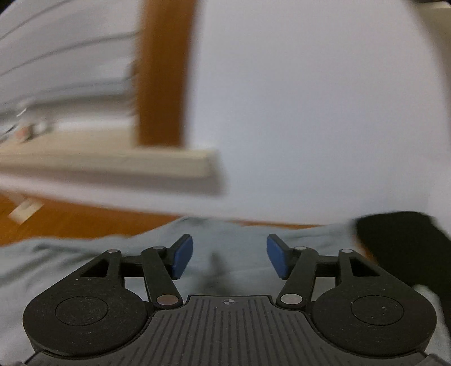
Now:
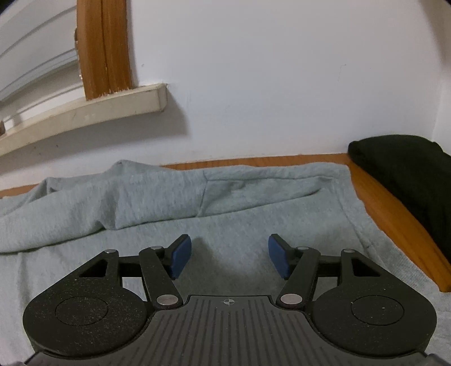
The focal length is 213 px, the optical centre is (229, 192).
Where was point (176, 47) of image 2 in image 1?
[225, 119]
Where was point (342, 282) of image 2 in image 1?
on the gripper
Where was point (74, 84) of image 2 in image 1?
[120, 113]
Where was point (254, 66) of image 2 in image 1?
[285, 149]
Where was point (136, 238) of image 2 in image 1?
hidden
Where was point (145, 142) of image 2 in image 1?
[183, 191]
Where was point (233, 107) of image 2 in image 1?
[261, 179]
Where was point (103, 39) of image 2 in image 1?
[162, 96]
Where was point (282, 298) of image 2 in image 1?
on the gripper
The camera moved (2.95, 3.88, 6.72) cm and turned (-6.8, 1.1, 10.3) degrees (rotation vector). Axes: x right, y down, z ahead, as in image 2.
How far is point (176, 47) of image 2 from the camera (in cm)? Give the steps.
In image 1: (225, 119)
Lens distortion: too large to triangulate
Estimated depth: about 19.6 cm
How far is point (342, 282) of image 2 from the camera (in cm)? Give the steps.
In image 1: it moves with the camera, so can't triangulate
Estimated depth: about 6.3 cm
